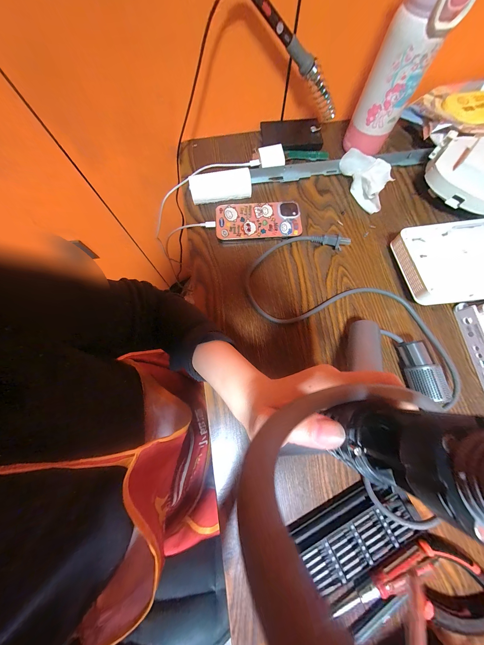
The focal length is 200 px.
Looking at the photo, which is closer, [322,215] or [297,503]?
[297,503]

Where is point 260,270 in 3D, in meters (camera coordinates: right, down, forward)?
(0.030, -0.083, 0.328)

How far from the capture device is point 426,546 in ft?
0.742

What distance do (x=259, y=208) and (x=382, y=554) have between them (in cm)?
48.0

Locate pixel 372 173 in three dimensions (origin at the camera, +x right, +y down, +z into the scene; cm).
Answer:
(21.4, -24.5, 33.6)

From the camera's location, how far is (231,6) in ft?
0.778

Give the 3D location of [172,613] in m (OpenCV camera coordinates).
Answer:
(-0.120, 0.504, 0.354)

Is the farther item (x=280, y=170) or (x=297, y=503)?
(x=280, y=170)

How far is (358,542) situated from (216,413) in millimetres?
211

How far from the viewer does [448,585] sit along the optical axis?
0.228 metres

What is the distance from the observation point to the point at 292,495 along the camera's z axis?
25.2 cm

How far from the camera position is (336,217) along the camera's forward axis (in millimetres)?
351

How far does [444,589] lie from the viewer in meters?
0.226

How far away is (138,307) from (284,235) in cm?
25.2

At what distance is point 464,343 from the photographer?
292mm

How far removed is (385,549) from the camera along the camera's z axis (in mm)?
226

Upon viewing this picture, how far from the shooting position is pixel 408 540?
0.747 ft

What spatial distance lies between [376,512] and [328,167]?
51.6cm

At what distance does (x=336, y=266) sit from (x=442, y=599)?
41.3 centimetres

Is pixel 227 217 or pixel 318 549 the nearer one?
pixel 318 549

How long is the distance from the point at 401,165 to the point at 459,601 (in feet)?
2.018
